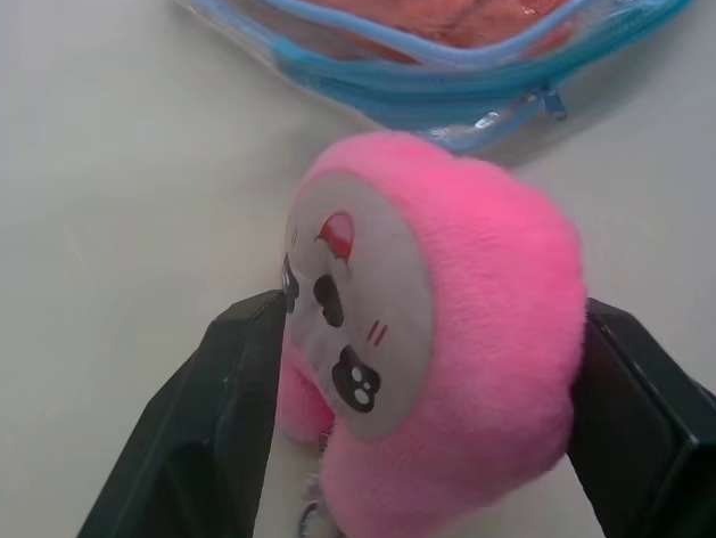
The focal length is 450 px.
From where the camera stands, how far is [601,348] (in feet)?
0.225

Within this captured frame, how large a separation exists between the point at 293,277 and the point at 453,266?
0.052m

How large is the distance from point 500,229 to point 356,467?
0.185 feet

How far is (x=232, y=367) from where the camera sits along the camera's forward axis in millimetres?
67

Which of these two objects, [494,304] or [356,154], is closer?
[494,304]

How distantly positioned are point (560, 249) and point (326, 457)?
0.228 feet

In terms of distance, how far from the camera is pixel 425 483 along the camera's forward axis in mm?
80

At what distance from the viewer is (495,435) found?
68mm

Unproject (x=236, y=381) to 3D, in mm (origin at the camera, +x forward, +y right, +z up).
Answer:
(66, -18, -17)

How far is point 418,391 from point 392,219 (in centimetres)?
3.0

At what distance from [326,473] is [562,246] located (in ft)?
0.233

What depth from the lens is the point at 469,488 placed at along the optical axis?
76 millimetres

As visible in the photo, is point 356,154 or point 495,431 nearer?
point 495,431

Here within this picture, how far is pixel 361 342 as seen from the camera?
0.088 metres

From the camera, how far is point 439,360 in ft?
0.229

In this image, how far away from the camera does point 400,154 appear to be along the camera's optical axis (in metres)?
0.091

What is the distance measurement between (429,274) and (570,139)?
0.421ft

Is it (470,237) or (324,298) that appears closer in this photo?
(470,237)

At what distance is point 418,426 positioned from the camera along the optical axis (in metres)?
0.075

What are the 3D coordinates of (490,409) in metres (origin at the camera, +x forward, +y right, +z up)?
(0.067, 0.020, -0.021)

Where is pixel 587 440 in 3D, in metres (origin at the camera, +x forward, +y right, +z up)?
(0.071, 0.037, -0.027)
